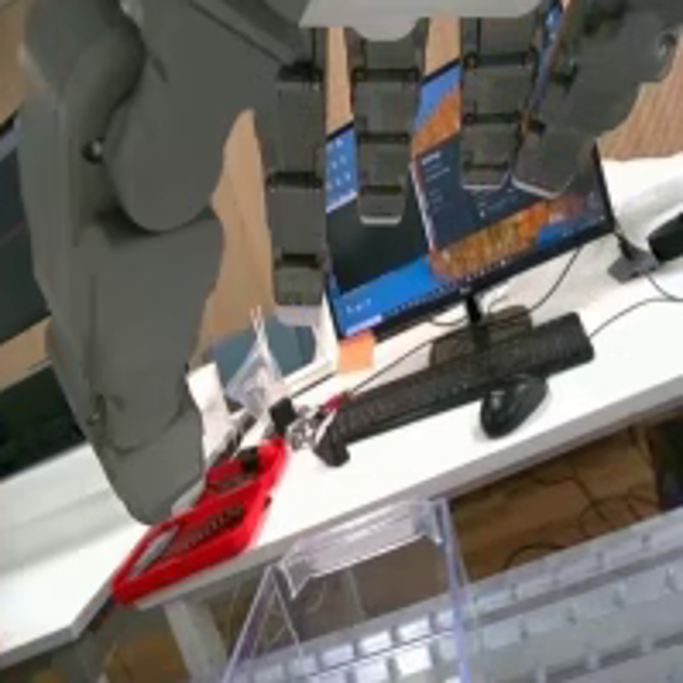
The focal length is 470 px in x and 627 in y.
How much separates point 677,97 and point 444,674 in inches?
102.47

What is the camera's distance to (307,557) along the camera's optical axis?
0.264 metres

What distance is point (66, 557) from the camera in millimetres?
920

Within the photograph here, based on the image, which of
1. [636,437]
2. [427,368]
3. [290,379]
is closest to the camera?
[427,368]

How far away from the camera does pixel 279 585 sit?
0.872ft

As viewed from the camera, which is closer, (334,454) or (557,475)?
(334,454)

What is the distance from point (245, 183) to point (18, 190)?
1.700 m

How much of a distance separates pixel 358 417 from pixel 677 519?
595 millimetres

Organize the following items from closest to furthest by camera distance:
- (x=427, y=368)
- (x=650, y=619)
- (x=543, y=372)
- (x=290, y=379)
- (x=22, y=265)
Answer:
(x=650, y=619) < (x=543, y=372) < (x=427, y=368) < (x=22, y=265) < (x=290, y=379)

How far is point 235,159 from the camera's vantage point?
2691 mm

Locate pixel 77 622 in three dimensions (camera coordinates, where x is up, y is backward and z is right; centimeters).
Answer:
(-29.9, -66.3, -37.1)

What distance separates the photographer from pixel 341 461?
2.372 ft

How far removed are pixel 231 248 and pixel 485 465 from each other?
2.413m

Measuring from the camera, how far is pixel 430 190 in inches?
35.97

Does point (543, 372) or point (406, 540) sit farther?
point (543, 372)

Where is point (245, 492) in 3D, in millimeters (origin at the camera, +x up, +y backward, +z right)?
(-178, -735, -149)

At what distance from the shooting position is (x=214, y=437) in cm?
121.1

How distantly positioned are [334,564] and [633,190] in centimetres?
87.4

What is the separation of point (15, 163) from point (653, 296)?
1.286 meters

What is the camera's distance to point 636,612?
0.221 m

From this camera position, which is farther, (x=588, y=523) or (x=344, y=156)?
(x=588, y=523)

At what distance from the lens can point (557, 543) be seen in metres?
1.566

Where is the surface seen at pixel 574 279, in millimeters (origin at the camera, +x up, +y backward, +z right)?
(102, -1009, 510)
